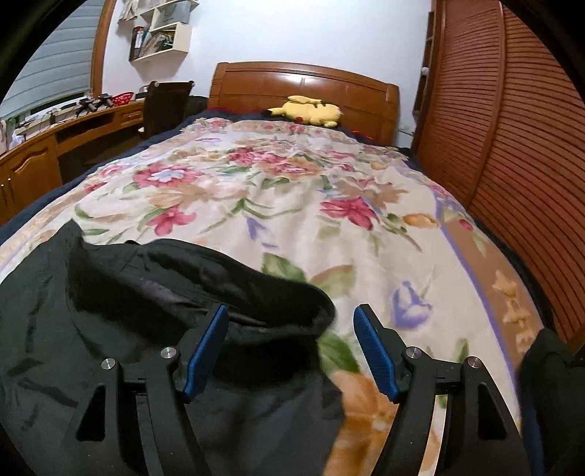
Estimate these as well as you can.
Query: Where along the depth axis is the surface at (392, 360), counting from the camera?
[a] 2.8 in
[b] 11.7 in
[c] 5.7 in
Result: a
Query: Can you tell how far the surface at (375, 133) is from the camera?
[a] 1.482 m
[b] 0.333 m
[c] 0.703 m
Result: a
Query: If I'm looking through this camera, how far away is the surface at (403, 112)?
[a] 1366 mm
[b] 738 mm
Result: a
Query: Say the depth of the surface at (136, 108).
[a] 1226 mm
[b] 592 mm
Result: a
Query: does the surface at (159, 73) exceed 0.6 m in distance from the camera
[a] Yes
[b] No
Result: a
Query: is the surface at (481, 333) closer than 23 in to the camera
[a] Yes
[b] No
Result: a
